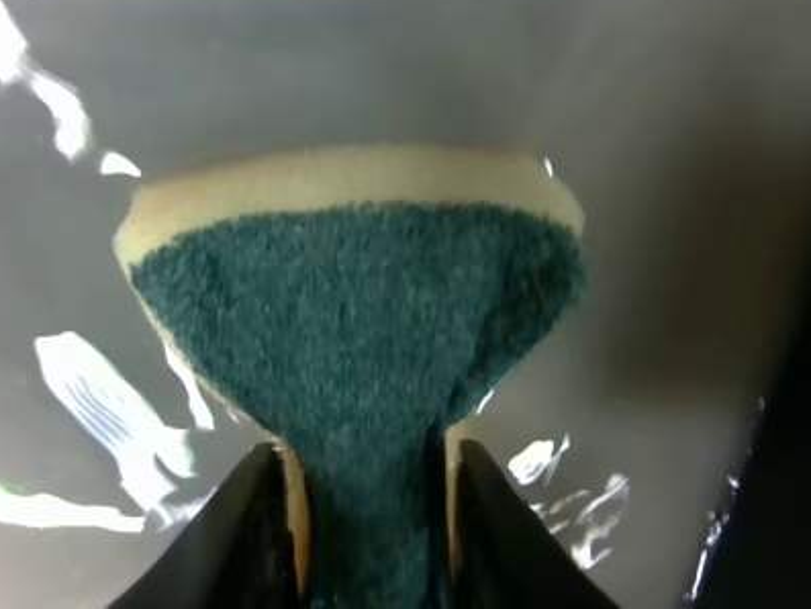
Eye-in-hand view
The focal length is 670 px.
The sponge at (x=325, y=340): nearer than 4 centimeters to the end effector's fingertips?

yes

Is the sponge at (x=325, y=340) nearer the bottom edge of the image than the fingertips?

no

